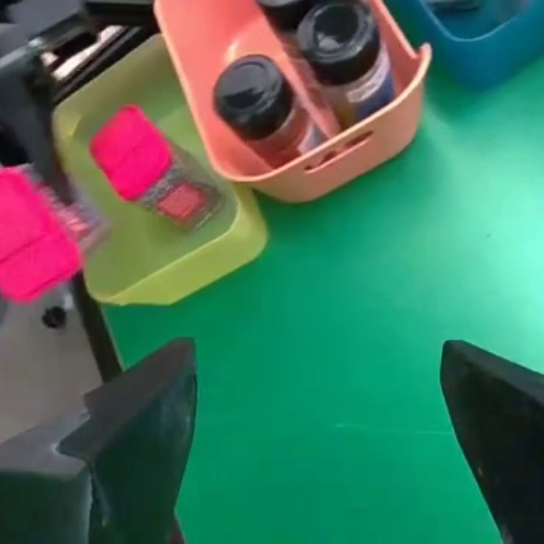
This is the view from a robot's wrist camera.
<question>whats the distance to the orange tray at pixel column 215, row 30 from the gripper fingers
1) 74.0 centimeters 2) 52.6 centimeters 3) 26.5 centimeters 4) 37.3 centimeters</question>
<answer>4) 37.3 centimeters</answer>
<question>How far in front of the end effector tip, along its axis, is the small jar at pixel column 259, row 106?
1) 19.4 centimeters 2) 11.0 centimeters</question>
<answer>1) 19.4 centimeters</answer>
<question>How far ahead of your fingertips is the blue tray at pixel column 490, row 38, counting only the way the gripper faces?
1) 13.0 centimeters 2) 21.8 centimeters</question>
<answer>2) 21.8 centimeters</answer>
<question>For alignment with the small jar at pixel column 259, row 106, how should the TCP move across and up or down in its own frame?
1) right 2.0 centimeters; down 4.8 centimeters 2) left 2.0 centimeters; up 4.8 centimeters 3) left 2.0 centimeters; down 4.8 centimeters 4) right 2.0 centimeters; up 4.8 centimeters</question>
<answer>2) left 2.0 centimeters; up 4.8 centimeters</answer>
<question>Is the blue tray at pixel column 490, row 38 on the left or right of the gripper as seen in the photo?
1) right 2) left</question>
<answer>1) right</answer>
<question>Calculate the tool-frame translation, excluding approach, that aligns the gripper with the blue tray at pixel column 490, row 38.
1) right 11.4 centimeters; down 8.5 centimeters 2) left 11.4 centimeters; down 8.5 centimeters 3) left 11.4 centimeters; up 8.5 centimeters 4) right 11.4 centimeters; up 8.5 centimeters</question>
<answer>4) right 11.4 centimeters; up 8.5 centimeters</answer>
